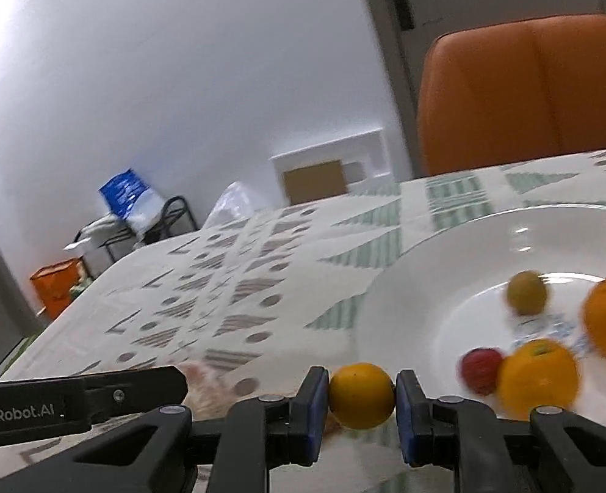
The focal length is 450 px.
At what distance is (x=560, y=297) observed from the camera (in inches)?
9.51

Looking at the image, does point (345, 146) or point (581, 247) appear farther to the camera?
point (345, 146)

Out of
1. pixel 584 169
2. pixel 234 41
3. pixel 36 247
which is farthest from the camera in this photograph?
pixel 36 247

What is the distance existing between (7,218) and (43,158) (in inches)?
23.40

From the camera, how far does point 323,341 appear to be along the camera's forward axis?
0.963 feet

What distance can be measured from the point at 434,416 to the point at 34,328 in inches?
117.60

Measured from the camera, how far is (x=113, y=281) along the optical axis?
0.568m

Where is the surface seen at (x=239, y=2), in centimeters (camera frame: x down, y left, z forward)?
(-93.2, 26.9, 156.2)

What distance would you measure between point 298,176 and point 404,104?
1.618 ft

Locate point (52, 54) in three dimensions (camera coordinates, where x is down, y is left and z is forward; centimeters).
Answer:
(-93.2, 124.8, 183.5)

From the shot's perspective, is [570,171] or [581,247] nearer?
[581,247]

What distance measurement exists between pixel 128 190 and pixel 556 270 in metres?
1.944

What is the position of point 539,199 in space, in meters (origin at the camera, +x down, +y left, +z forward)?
(-0.044, -0.208, 0.364)

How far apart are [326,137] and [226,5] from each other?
66.7 cm

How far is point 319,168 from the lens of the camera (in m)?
1.750

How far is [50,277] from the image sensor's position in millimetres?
2297

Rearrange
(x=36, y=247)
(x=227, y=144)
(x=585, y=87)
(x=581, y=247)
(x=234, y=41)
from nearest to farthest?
(x=581, y=247)
(x=585, y=87)
(x=234, y=41)
(x=227, y=144)
(x=36, y=247)

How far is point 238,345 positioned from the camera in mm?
321

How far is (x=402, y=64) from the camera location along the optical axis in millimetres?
1532

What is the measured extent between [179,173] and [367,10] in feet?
3.448

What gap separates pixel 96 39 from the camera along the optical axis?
175.7 cm

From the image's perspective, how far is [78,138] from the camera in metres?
2.016
